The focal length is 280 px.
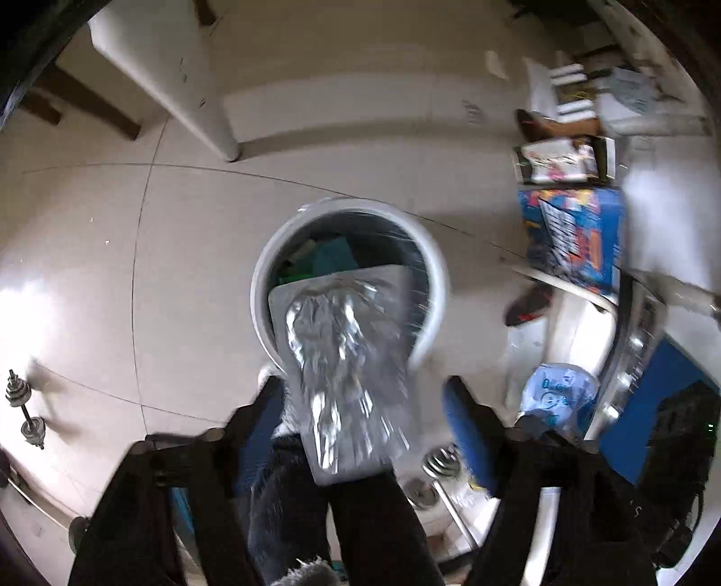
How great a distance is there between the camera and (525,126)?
60.7 centimetres

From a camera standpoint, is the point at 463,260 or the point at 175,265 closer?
the point at 175,265

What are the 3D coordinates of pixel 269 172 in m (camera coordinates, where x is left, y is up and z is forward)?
(0.191, 0.272, 0.499)

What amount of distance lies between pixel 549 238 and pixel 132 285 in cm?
105.7

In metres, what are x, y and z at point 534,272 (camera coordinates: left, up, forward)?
(-0.427, 0.081, 0.589)

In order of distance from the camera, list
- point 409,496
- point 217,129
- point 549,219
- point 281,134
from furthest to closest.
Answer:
point 409,496 > point 549,219 > point 281,134 > point 217,129

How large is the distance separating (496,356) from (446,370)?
19.3 cm

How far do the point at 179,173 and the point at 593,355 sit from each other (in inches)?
49.60

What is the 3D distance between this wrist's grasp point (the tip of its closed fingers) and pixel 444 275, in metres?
0.263

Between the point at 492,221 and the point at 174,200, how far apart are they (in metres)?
0.783

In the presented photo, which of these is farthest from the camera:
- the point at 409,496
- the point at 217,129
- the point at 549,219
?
the point at 409,496

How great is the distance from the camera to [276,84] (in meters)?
0.443

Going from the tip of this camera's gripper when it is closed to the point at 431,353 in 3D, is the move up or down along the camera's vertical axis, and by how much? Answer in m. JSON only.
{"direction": "down", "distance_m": 0.093}

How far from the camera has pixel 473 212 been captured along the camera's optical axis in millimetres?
649

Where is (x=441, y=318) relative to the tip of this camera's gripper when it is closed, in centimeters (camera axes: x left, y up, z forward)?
(-11.0, 1.6, 24.6)

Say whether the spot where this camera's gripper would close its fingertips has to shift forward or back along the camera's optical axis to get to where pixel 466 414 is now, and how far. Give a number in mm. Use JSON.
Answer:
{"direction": "back", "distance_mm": 36}

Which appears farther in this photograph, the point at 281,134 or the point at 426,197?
the point at 426,197

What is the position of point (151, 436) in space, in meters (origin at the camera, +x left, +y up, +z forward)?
(0.589, -0.365, 0.539)

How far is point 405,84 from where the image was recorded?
1.684 ft

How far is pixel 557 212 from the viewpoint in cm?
56.4

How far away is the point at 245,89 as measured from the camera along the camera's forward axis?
0.427 meters

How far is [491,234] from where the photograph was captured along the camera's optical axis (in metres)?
0.680

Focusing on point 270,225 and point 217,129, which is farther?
point 270,225

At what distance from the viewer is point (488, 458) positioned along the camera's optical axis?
72 mm

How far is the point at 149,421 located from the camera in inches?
21.25

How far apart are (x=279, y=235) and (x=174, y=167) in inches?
15.58

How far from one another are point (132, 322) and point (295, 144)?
548 mm
